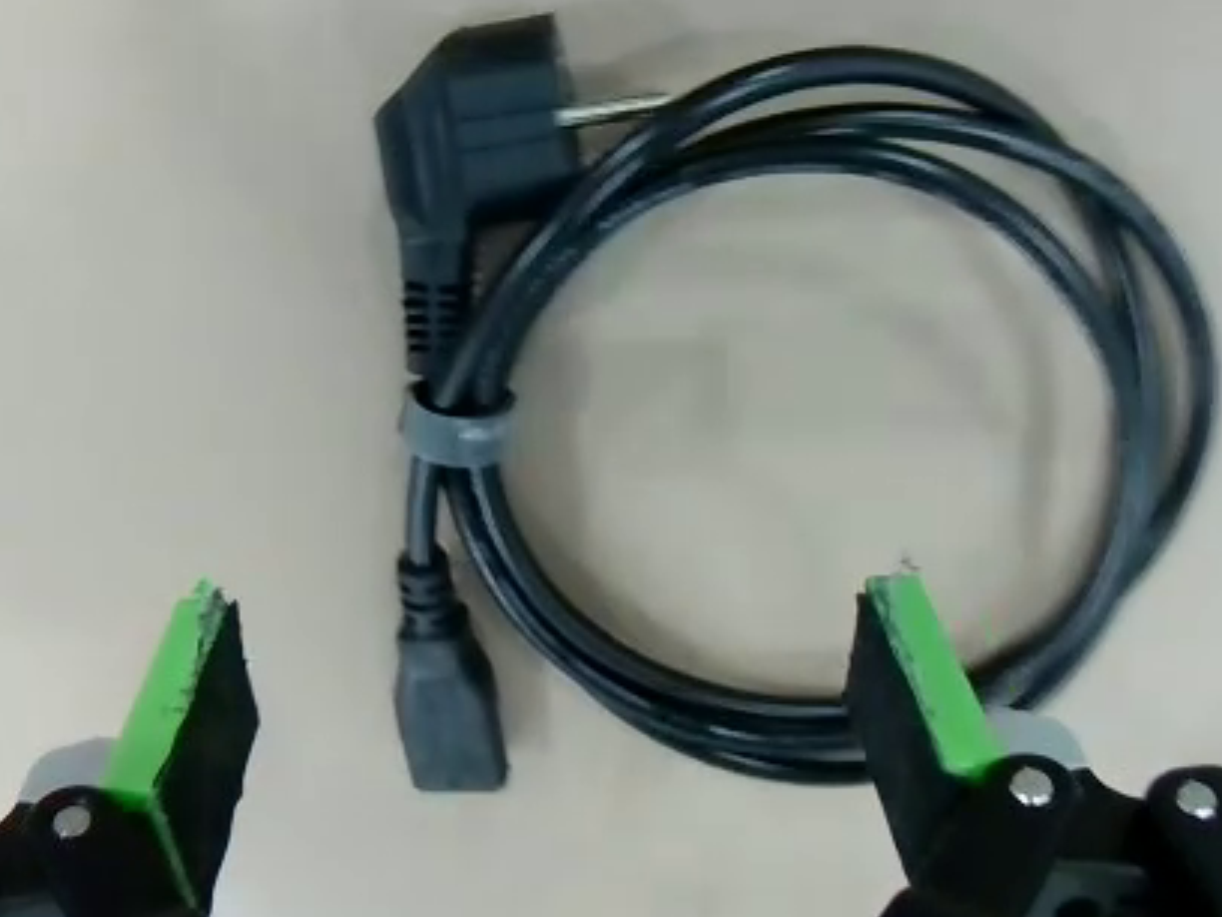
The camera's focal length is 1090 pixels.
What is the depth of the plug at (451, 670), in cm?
23.4
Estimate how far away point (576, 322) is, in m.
0.222
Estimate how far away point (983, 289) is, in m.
0.209
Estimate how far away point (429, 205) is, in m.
0.193
